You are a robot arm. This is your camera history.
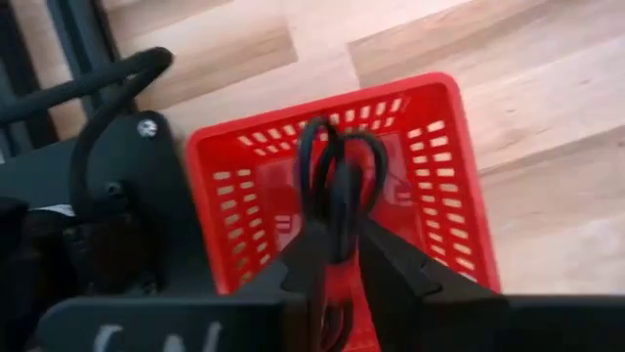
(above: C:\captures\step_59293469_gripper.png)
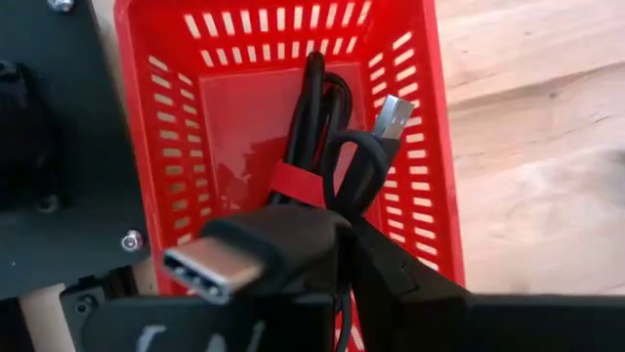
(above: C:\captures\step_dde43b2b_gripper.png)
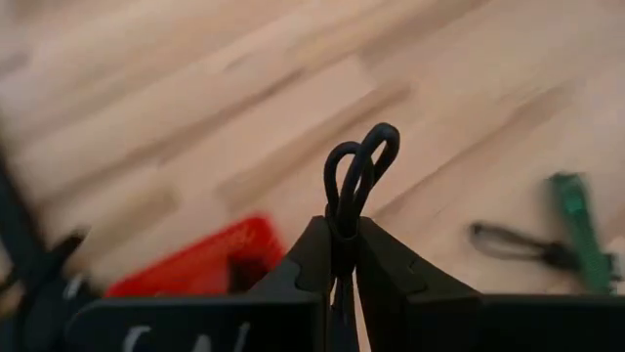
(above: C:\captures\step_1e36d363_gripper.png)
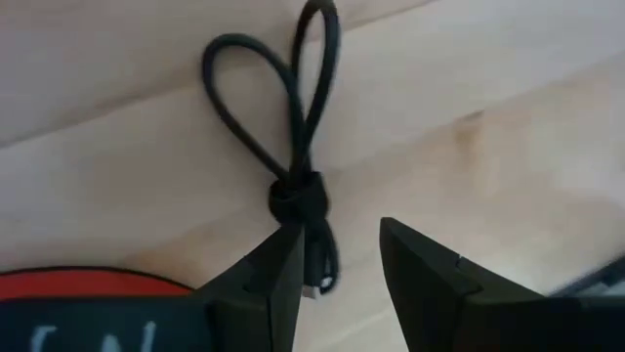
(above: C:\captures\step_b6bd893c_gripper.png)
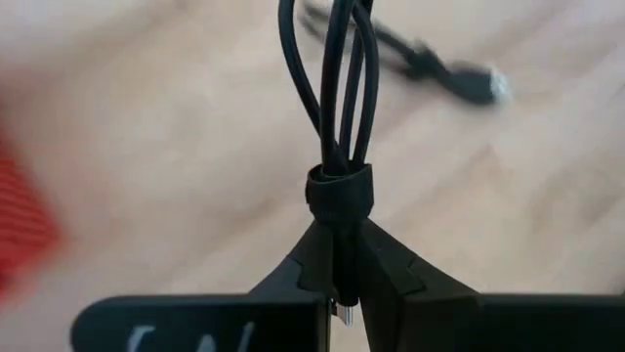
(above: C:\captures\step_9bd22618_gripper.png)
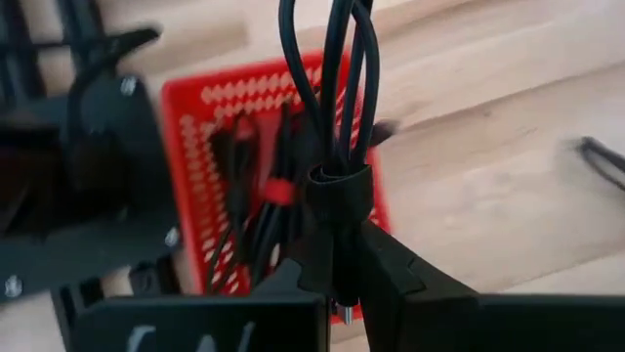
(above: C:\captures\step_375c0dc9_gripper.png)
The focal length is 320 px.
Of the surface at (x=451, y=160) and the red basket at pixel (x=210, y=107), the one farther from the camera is the surface at (x=451, y=160).
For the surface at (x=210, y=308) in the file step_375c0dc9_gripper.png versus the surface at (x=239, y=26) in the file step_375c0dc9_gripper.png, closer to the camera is the surface at (x=210, y=308) in the file step_375c0dc9_gripper.png.
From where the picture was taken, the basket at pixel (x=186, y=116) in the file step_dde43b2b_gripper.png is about 5.7 inches away.
